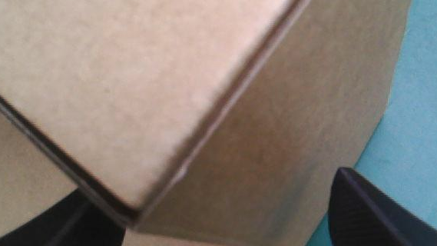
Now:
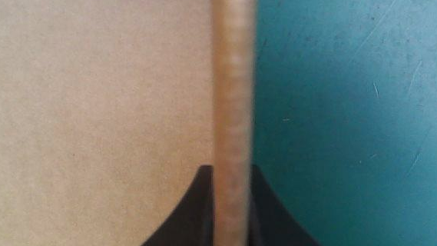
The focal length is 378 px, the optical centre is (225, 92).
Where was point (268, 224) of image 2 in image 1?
on the gripper
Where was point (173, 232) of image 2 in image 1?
on the gripper
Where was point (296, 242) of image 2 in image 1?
on the gripper
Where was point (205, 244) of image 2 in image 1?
on the gripper
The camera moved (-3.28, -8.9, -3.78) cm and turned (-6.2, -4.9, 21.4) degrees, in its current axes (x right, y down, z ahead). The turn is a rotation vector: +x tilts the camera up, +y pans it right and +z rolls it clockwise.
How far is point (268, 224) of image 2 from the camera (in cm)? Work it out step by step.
Match in image 1: it moves with the camera, so can't triangulate
Depth ≈ 8.4 cm
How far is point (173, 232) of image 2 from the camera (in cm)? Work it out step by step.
Match in image 1: it moves with the camera, so can't triangulate
Depth ≈ 8.0 cm
